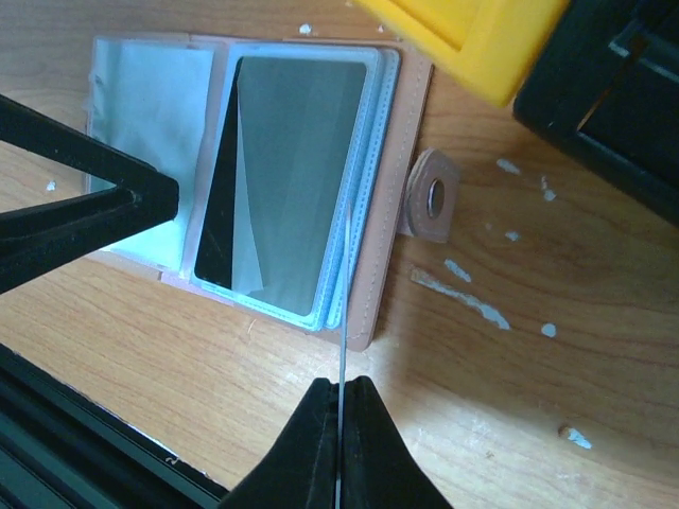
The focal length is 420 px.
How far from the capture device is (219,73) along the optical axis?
0.16 meters

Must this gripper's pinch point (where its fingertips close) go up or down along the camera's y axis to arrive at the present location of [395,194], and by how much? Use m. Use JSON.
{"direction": "up", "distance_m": 0.051}

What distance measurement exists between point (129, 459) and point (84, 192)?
0.13 meters

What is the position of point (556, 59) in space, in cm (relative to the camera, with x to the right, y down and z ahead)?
(4.3, -3.8, 8.1)

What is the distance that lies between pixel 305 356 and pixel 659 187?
0.12 meters

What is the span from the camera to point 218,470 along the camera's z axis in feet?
0.56

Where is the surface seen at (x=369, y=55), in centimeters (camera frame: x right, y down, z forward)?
(1.0, -6.4, 13.4)

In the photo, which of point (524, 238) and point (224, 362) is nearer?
point (524, 238)

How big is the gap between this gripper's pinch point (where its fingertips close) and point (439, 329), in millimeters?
51

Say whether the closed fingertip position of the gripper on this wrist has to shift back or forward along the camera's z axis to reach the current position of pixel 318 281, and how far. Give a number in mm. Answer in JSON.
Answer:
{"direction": "forward", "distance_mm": 43}

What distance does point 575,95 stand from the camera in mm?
83

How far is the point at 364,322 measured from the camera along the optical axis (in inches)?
5.41

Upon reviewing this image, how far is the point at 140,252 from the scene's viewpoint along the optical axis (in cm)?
17.7

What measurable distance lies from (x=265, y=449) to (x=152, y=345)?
70mm

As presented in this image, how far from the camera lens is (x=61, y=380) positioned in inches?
8.33

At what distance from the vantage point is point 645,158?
0.268ft

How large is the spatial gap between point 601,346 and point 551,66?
0.08m

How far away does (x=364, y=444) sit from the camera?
0.06m

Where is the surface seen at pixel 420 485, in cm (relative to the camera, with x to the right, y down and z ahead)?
(1.0, 3.0, 5.3)

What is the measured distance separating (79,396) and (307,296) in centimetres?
16.1

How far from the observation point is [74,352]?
208mm

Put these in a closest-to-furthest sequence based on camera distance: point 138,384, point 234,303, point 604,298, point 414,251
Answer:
point 604,298
point 414,251
point 234,303
point 138,384

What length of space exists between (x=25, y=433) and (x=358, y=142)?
0.804ft

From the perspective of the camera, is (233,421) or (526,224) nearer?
(526,224)

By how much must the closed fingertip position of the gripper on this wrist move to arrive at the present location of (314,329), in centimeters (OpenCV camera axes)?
(-1.0, -0.7, 4.5)

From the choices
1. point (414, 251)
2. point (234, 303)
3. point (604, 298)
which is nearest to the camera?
point (604, 298)
